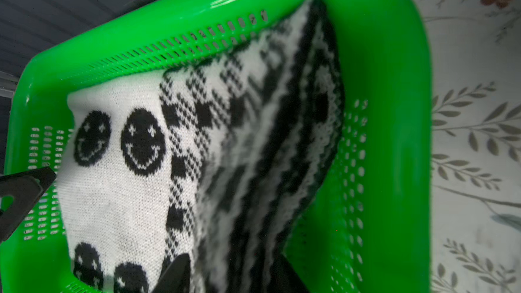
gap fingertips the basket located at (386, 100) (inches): 3.7
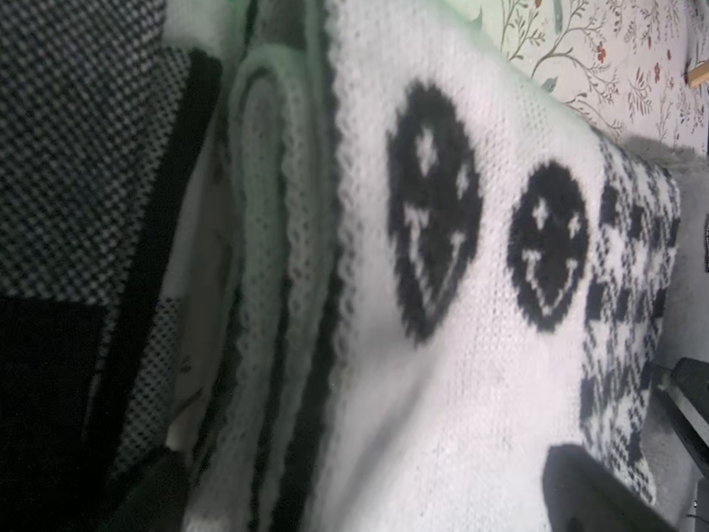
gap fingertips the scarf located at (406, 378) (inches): 0.9
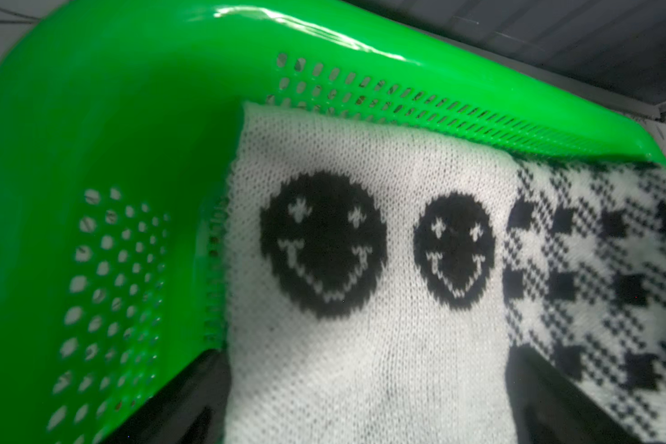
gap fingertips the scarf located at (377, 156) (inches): 3.5
